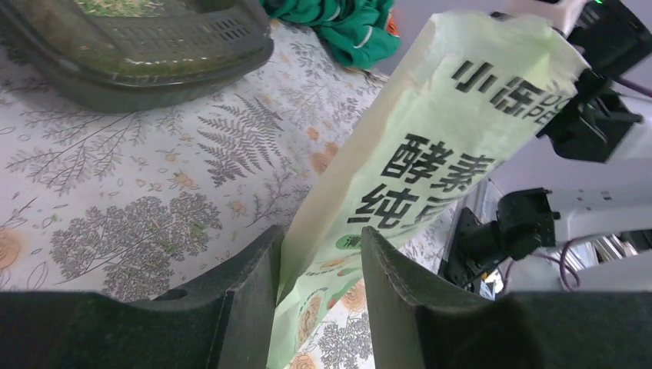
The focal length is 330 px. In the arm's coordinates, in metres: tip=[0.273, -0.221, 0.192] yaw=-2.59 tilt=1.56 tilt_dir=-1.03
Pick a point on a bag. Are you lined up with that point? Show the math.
Bag: at (478, 88)
Where the gripper would land if lowered vertically: (322, 229)
Gap right in the picture: about 0.023 m
Gap up in the picture: about 0.036 m
Picture right, in the arm's axes = (cos(yaw), sin(yaw)) = (cos(-2.59), sin(-2.59)) = (-0.852, -0.524)
Picture up, in the arm's axes = (-sin(yaw), cos(yaw)) = (0.524, -0.852)
Move = gap right * picture right + gap up * picture up = 0.023 * (-0.852, -0.524) + 0.036 * (0.524, -0.852) = (-0.001, -0.043) m
Target = tip + move = (0.273, -0.221) + (-0.001, -0.043) = (0.272, -0.264) m
Distance to move = sqrt((-0.001)^2 + (-0.043)^2) = 0.043 m
Lined up (within 0.02 m)? 0.043 >= 0.02, so no
